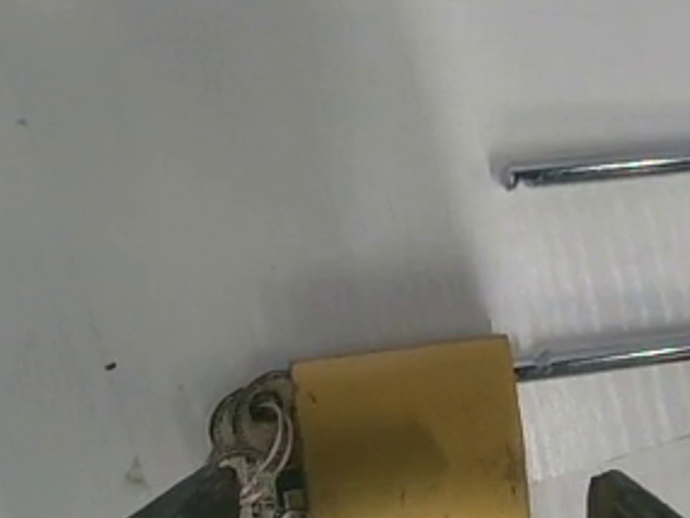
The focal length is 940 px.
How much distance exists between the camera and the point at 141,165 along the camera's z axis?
199 millimetres

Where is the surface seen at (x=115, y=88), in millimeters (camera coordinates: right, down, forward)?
(-45, -33, 198)

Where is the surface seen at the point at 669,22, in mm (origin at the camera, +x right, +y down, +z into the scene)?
(69, -50, 201)

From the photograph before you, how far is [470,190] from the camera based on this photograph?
201mm

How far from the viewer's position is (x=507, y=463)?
18.7cm

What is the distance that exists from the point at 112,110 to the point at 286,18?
40mm

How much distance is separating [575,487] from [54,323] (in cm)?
11.7

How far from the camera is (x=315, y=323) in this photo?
200 mm

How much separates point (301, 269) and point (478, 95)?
2.04 inches

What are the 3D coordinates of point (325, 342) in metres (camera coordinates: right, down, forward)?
(-0.004, 0.018, 0.201)

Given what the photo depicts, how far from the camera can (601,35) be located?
20.0cm

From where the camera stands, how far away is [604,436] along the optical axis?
203mm

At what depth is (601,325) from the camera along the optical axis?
0.663ft

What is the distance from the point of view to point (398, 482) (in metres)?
0.184

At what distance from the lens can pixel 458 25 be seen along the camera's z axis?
0.655ft

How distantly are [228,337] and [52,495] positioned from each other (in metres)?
0.050

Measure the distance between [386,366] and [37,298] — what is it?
0.239 ft

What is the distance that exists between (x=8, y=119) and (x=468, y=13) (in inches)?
3.74
